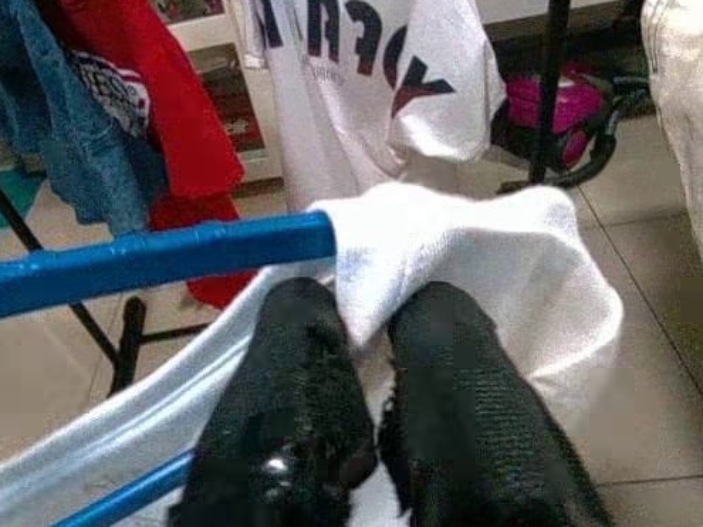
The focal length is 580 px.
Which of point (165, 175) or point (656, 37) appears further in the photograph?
point (165, 175)

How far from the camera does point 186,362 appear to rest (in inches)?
5.19

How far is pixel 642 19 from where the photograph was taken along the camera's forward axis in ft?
1.365

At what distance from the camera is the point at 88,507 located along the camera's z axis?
0.136 m

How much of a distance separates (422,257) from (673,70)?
38.9 centimetres

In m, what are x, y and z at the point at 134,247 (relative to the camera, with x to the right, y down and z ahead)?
(-0.044, -0.003, 0.114)

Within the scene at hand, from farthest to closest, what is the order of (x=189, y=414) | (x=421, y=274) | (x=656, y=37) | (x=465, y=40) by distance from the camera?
(x=465, y=40), (x=656, y=37), (x=189, y=414), (x=421, y=274)

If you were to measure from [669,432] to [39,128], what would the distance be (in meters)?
1.037

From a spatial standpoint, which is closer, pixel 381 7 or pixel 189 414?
pixel 189 414

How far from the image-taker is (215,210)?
761mm

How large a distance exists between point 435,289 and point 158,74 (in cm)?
59.6

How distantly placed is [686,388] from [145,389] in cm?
101.9

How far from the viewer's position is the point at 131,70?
0.641 metres

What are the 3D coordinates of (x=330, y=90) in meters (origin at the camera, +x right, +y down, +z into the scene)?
(-0.032, -0.246, 0.806)

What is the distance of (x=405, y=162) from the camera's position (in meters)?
0.809

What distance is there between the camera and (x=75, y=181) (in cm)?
75.8

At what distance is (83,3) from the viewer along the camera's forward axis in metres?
0.609

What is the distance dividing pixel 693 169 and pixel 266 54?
60.8 centimetres

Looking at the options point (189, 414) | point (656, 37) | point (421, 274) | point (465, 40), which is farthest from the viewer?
point (465, 40)

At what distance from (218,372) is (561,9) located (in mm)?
822

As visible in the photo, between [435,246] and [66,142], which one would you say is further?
[66,142]

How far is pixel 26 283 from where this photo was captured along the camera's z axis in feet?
0.365

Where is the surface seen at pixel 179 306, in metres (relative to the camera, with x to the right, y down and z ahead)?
(-0.387, 0.097, 1.264)
